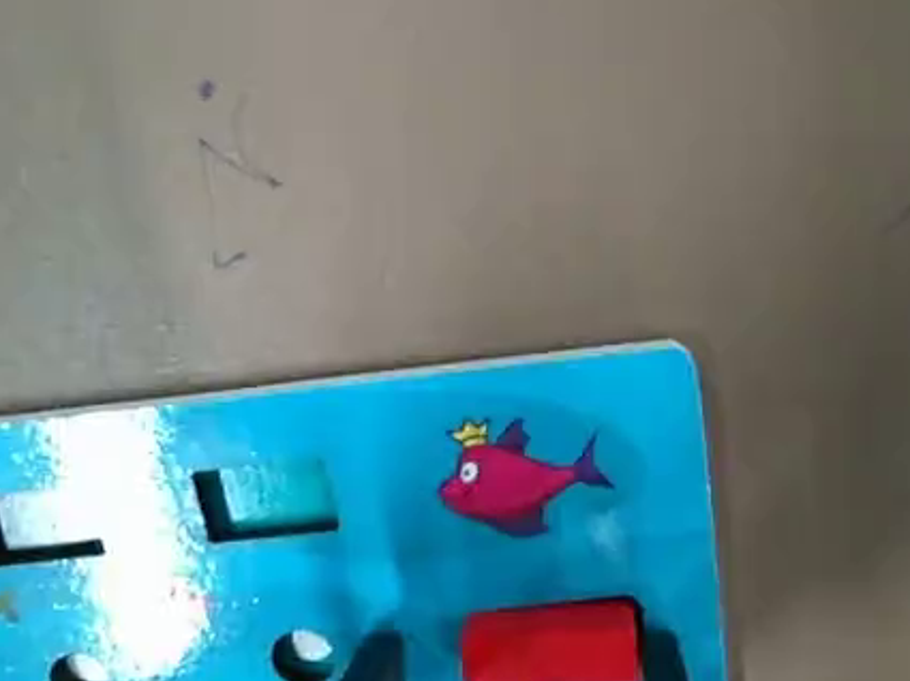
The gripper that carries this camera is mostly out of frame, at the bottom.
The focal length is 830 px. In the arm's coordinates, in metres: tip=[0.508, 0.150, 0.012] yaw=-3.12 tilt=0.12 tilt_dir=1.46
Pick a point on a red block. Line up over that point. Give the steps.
Red block: at (577, 641)
Going straight down, the gripper lands at: (522, 666)
Offset right in the image ≈ 0.010 m
Offset up in the image ≈ 0.007 m
Image right, in the arm's axes = (cos(yaw), sin(yaw)) = (cos(-3.12), sin(-3.12)) = (-1.000, -0.022)
Image up, in the arm's axes = (-sin(yaw), cos(yaw)) = (0.022, -1.000)
Move = offset right × image right + offset up × image up = 0.010 × (-1.000, -0.022) + 0.007 × (0.022, -1.000) = (-0.010, -0.007) m
Goal = tip + move = (0.508, 0.150) + (-0.010, -0.007) = (0.498, 0.143) m
Length of the move = √((-0.010)² + (-0.007)²) = 0.012 m
Lined up before the move (within 0.02 m)? 0.012 < 0.02, so yes
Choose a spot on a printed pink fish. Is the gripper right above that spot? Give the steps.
Printed pink fish: at (502, 489)
Going straight down, the gripper lands at: (522, 666)
Offset right in the image ≈ -0.003 m
Offset up in the image ≈ 0.034 m
Image right, in the arm's axes = (cos(yaw), sin(yaw)) = (cos(-3.12), sin(-3.12)) = (-1.000, -0.022)
Image up, in the arm's axes = (-sin(yaw), cos(yaw)) = (0.022, -1.000)
Move = offset right × image right + offset up × image up = -0.003 × (-1.000, -0.022) + 0.034 × (0.022, -1.000) = (0.004, -0.034) m
Goal = tip + move = (0.508, 0.150) + (0.004, -0.034) = (0.512, 0.116) m
Length of the move = √(0.004² + (-0.034)²) = 0.034 m
Lined up (within 0.02 m)? 0.034 ≥ 0.02, so no
